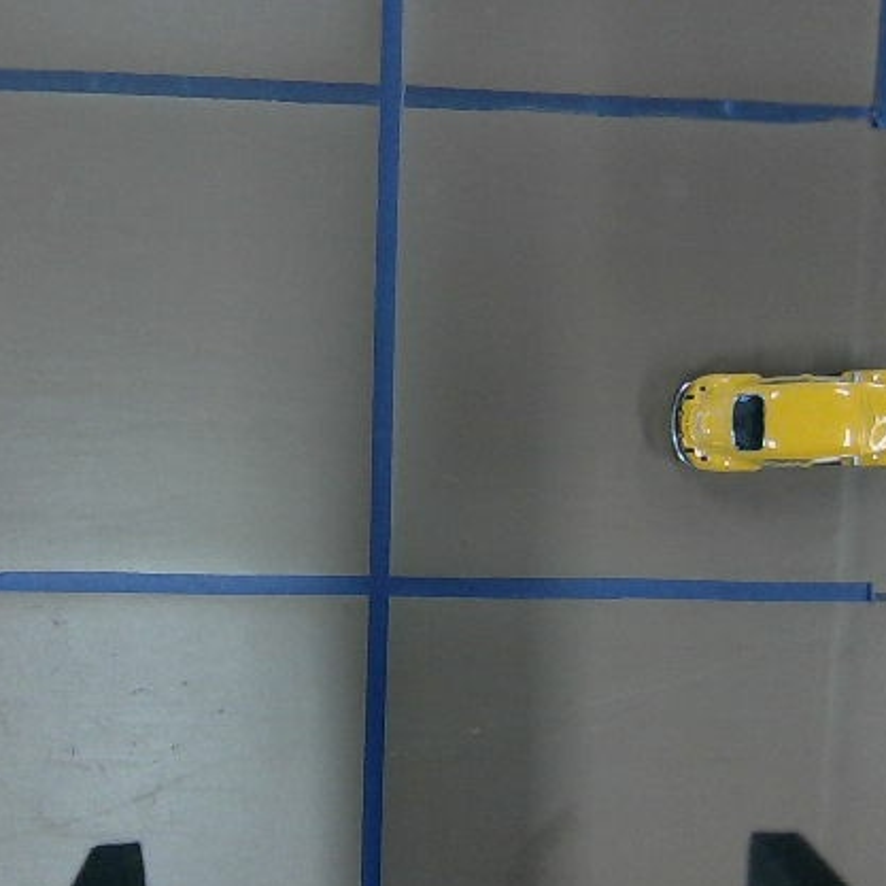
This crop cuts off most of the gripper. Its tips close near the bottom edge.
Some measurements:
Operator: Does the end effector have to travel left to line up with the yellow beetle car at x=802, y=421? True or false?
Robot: false
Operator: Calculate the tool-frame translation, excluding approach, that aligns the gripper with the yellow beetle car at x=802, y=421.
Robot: right by 0.191 m / up by 0.064 m
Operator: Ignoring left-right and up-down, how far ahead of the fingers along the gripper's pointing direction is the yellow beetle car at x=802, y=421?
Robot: about 0.312 m
